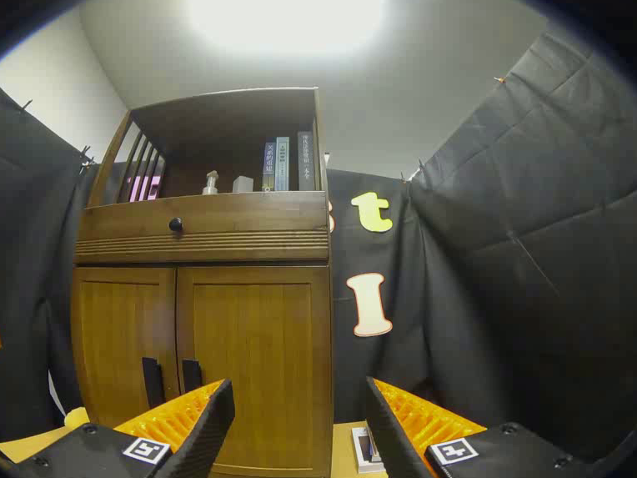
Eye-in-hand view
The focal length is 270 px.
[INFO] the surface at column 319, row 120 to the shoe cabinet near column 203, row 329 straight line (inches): 24
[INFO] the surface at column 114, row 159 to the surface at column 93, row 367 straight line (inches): 24
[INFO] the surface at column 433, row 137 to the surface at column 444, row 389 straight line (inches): 62
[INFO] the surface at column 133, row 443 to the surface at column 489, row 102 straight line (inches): 47
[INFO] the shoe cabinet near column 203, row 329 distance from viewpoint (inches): 16
